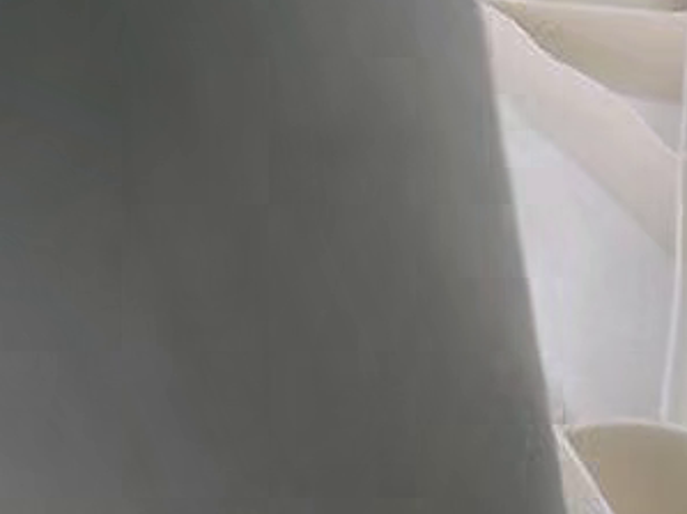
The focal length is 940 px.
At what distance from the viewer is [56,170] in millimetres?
50

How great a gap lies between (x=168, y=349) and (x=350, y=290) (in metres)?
0.011

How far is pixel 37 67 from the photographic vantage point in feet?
0.160

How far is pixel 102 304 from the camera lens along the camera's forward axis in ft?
0.172

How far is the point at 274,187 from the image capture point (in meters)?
0.055

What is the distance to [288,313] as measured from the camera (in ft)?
0.184

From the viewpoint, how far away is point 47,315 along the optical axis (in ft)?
0.169

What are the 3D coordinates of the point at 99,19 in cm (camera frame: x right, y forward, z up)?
(-1.2, 4.9, 1.2)

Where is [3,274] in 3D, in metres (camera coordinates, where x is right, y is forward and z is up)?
(-0.018, 0.051, -0.001)

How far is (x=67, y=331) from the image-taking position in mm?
52

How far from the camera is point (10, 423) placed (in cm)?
5.3

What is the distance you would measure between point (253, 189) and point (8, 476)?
21 millimetres

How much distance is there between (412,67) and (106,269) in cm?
2.3

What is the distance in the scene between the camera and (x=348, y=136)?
0.187 feet

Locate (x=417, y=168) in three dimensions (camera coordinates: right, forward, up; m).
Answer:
(0.005, 0.060, 0.006)
